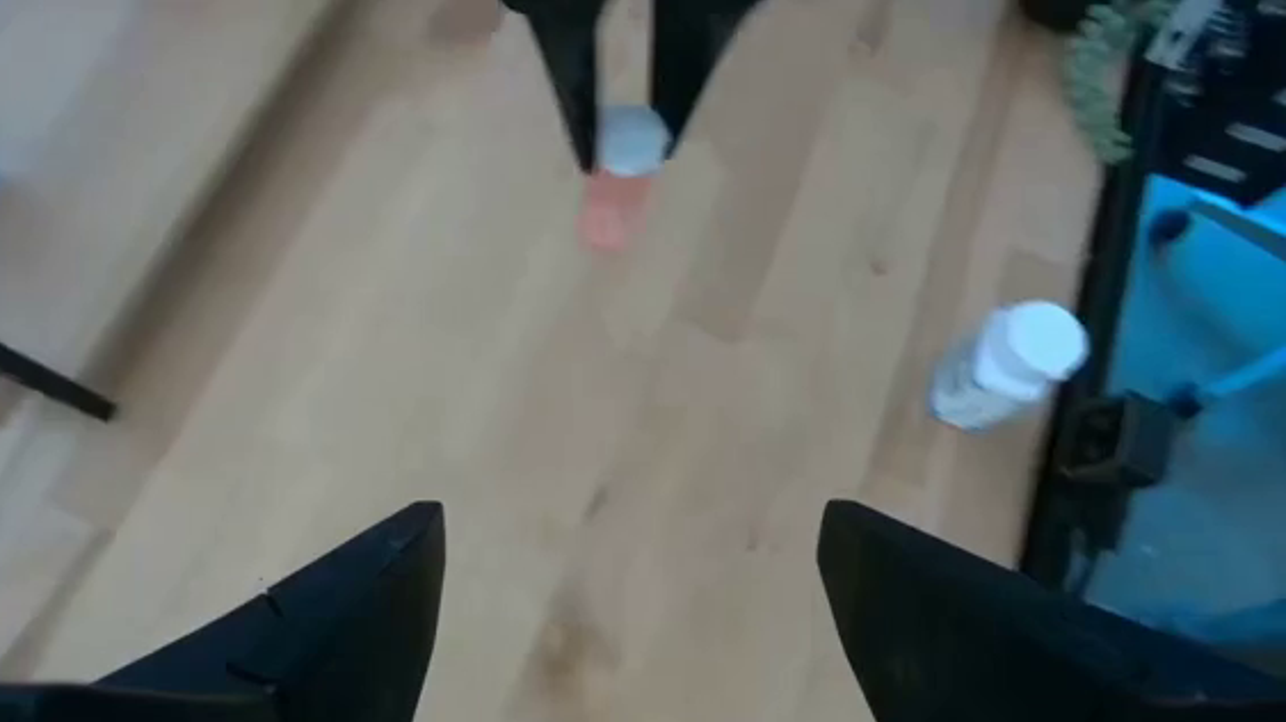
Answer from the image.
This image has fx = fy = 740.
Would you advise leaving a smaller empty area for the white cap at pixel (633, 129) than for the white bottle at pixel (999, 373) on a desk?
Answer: Yes.
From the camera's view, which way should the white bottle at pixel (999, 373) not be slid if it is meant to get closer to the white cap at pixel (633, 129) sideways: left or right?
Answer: Right.
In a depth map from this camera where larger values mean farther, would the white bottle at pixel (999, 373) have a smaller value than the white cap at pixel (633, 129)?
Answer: No.
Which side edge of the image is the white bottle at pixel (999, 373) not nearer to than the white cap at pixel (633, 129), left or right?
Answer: Left.
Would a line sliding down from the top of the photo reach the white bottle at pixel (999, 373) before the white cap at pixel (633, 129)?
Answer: No.
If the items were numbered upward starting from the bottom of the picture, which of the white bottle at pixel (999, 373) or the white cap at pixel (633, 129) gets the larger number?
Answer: The white cap.
